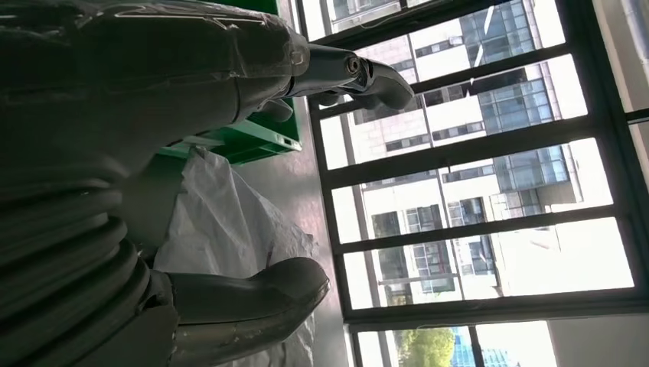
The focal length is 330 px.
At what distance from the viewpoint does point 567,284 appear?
1.842m

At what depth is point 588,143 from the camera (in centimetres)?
185.8

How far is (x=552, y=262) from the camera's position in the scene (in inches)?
73.87

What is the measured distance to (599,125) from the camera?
1.831m

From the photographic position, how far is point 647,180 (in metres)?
1.729

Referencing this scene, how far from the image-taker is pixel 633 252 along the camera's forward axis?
172.9 cm

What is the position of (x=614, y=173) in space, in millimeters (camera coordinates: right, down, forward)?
(1582, -64, 1787)

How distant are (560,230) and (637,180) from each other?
0.447 metres

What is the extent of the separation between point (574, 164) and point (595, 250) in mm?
486

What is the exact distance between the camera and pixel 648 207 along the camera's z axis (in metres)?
1.718

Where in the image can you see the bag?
(229,229)

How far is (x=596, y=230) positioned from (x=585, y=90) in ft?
2.599

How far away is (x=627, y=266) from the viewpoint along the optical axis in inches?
68.67

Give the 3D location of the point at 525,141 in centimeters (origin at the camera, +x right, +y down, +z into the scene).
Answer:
(120.0, -26.2, 196.9)

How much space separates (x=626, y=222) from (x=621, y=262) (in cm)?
21.9
